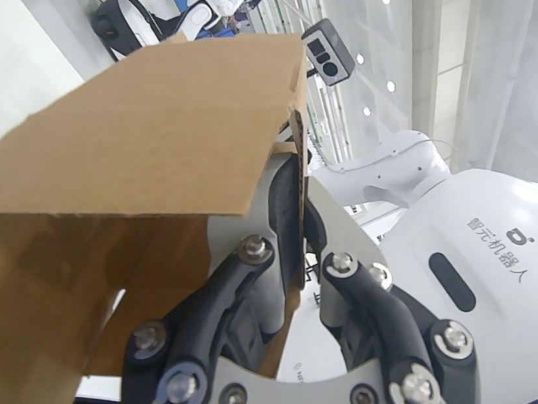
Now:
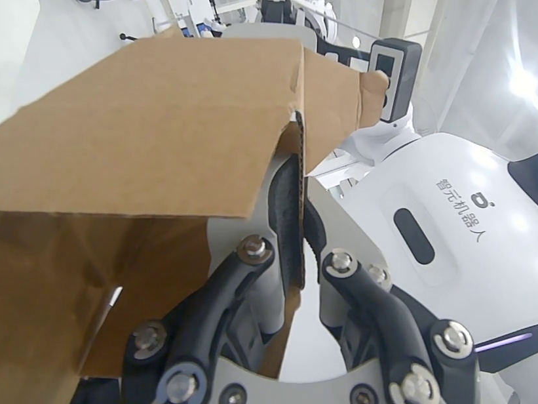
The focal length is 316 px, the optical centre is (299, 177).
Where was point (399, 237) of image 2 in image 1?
[437, 283]
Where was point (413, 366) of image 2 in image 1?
on the gripper
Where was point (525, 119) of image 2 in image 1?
out of view
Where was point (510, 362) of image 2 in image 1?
out of view
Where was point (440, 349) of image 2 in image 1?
on the gripper
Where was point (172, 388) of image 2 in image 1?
on the gripper
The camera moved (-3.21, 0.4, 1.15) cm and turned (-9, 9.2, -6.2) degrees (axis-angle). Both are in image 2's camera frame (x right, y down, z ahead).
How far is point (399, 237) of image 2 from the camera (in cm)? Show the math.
In image 1: (437, 283)
Lens distortion: small
Without the rotation = (437, 283) rotated by (9, -9.2, 6.2) degrees = (368, 236)
Disparity in x = 368 - 399 = -31 px
Pixels from centre = 368 - 299 = 69 px
Depth = (focal length * move right - pixels from centre * move ahead) / disparity = (316 * (-3.21) - 69 * 1.15) / (-31) = (-1014.36 - 79.35) / (-31) = -1093.71 / (-31) = 35.3 cm
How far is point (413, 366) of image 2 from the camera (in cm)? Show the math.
In image 1: it moves with the camera, so can't triangulate
Estimated depth: about 6.0 cm
